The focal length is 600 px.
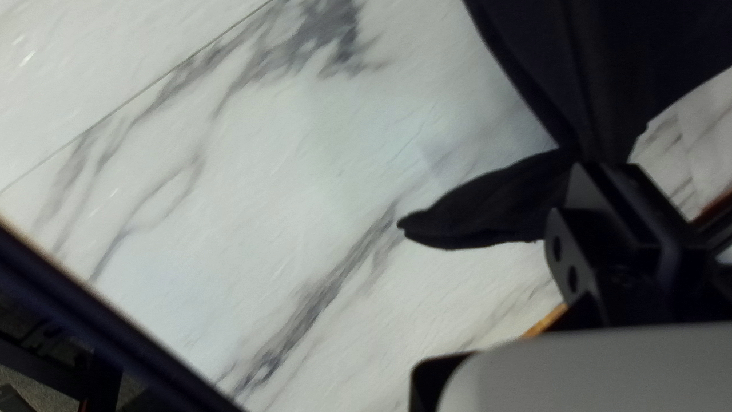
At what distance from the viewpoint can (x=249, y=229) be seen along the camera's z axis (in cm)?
29.0

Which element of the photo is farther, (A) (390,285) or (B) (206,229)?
(A) (390,285)

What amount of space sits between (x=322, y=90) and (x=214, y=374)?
16.5 centimetres

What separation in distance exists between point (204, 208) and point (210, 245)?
0.02 m

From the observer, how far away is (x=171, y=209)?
0.27m

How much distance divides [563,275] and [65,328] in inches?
9.65

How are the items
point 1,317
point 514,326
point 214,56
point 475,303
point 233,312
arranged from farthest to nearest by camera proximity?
point 1,317, point 514,326, point 475,303, point 233,312, point 214,56

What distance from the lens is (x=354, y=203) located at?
305 mm

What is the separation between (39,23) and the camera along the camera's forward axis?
0.22 meters

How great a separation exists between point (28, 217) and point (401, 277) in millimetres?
188

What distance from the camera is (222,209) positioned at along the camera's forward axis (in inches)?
10.98

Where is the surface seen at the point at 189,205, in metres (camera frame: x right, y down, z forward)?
(-0.080, 0.000, 0.272)

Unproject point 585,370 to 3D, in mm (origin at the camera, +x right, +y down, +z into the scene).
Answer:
(27, 20, 76)

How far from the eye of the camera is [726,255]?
0.45 meters

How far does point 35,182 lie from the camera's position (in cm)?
24.3

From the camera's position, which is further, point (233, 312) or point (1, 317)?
point (1, 317)

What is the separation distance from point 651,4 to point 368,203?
6.87 inches

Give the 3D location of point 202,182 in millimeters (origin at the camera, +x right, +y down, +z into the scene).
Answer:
(-74, -11, 269)

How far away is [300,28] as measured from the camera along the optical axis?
0.826 ft

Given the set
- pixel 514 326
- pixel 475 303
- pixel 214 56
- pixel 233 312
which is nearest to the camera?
pixel 214 56

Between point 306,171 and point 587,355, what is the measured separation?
218 millimetres

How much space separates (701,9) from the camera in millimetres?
318

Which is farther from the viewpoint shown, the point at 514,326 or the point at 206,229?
the point at 514,326
